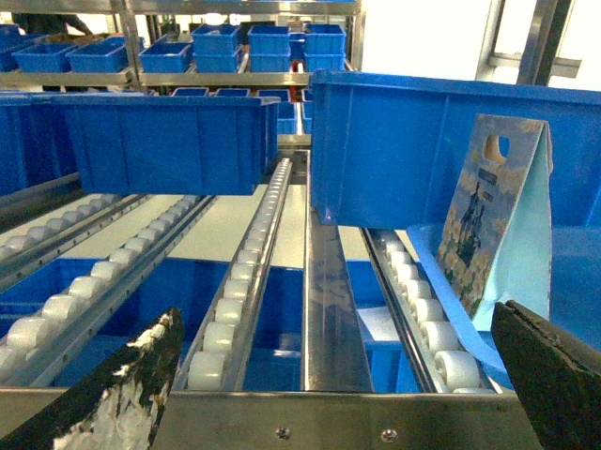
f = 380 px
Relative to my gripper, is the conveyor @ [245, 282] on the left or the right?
Left

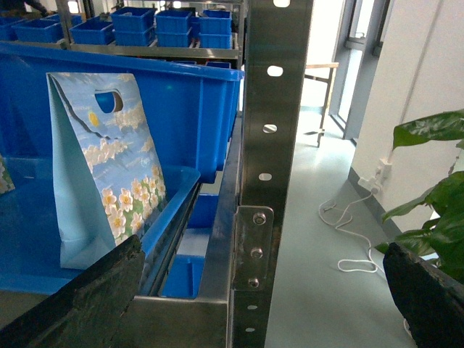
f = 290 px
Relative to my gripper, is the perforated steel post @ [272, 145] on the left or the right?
Right

